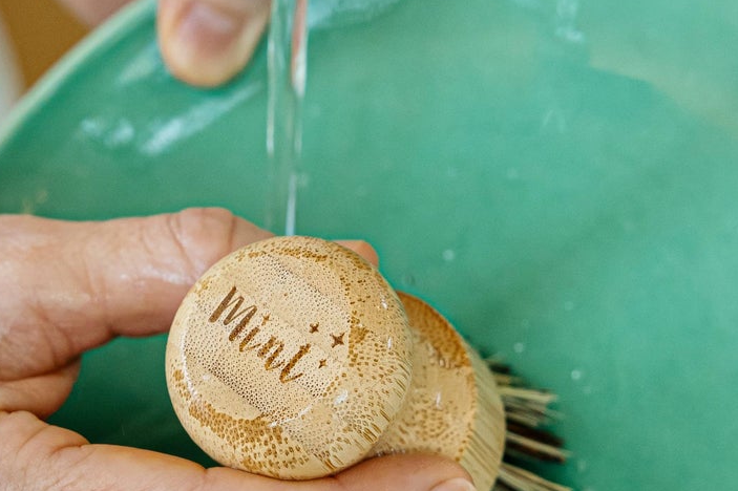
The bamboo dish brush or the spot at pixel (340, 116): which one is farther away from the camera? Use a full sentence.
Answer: Between the bamboo dish brush and the spot at pixel (340, 116), the more distant from the lens is the spot at pixel (340, 116).
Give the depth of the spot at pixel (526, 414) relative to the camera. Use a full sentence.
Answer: The camera is separated from the spot at pixel (526, 414) by 32.6 centimetres.
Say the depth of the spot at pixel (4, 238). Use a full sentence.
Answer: Measured from the camera, the spot at pixel (4, 238) is 32.1 centimetres away.
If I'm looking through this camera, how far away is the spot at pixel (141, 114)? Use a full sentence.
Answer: The depth of the spot at pixel (141, 114) is 35.0 centimetres.
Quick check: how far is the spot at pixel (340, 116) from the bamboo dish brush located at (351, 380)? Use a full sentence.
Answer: The spot at pixel (340, 116) and the bamboo dish brush located at (351, 380) sit about 7.1 centimetres from each other.
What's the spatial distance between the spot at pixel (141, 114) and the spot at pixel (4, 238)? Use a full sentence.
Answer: The estimated distance from the spot at pixel (4, 238) to the spot at pixel (141, 114) is 4.1 centimetres.
